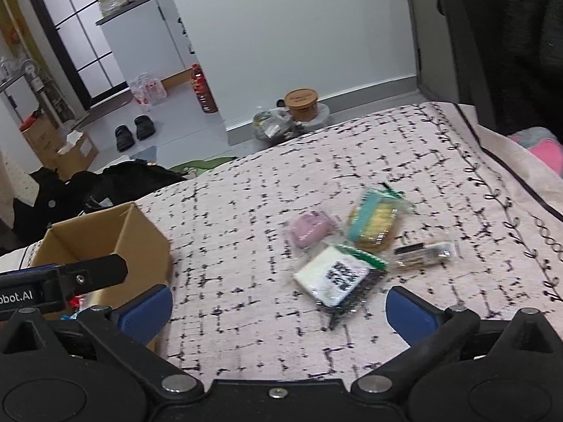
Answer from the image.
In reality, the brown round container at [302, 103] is 0.122 metres wide.
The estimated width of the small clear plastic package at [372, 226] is 0.046 metres.
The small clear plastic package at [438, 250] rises 0.027 metres from the table.
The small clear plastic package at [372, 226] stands 0.026 metres high.
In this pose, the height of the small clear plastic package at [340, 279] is 0.022 metres.
